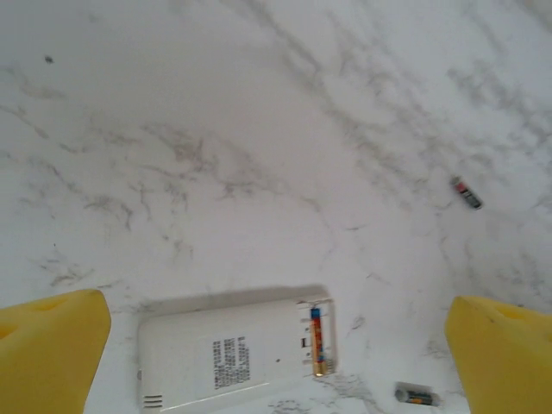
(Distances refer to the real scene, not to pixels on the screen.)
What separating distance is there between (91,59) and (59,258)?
0.368 ft

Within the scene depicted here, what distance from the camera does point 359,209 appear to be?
27.0 centimetres

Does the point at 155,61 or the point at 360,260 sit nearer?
the point at 155,61

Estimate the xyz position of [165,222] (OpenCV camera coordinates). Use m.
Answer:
(-0.064, 0.010, 0.198)

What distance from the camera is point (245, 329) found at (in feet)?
0.640

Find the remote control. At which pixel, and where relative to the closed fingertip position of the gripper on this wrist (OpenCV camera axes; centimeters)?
[233, 349], offset (-2.4, 5.2, 9.5)

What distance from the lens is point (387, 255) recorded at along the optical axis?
277 mm

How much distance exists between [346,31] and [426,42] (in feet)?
0.351

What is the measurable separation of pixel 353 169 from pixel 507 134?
0.806 ft

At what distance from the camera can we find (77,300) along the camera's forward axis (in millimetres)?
83

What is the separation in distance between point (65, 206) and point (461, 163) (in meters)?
0.344

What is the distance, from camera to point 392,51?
31.2 centimetres

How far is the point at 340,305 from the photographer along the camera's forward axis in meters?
0.250

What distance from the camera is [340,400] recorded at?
239mm

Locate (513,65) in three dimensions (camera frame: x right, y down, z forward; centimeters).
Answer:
(29.7, -17.5, 41.6)

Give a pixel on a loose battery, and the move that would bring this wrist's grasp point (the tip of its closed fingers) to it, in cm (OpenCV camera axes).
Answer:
(416, 396), offset (11.0, 12.0, 16.8)

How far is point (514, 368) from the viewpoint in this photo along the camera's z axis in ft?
0.228

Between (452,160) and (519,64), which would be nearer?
(452,160)

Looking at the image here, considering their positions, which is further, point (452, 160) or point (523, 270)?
point (523, 270)
